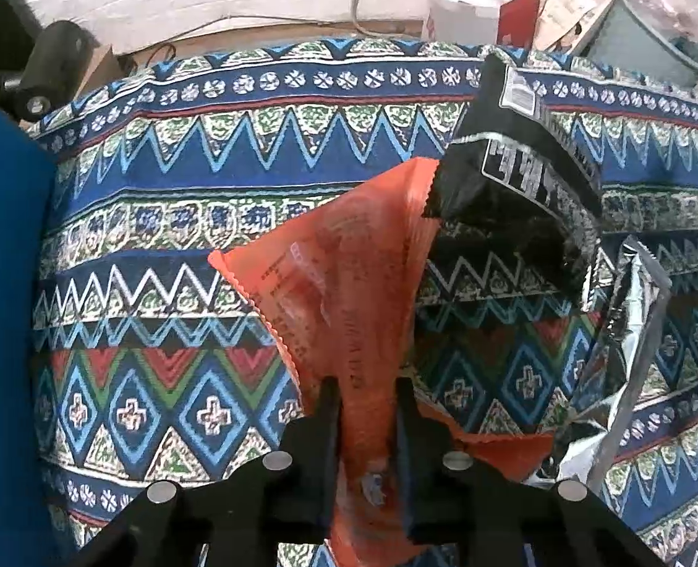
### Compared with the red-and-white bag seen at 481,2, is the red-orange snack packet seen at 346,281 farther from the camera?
No.

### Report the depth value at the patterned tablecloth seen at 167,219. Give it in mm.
That's 161 mm.

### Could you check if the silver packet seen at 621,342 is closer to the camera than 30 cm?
Yes.

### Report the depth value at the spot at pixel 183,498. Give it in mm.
I'd say 66 mm.

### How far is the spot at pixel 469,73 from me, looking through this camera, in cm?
It's about 17.8 cm away.

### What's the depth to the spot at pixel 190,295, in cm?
Its depth is about 15.4 cm.

